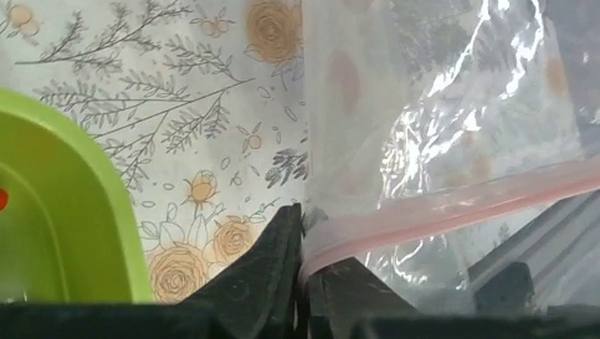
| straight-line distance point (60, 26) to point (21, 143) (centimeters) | 9 |
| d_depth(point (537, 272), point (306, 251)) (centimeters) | 42 |
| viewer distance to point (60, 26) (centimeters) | 28 |
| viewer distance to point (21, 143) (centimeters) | 22 |
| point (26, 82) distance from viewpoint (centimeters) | 27 |
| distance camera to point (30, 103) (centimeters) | 20 |
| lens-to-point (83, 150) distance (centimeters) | 21 |
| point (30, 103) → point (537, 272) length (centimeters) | 49 |
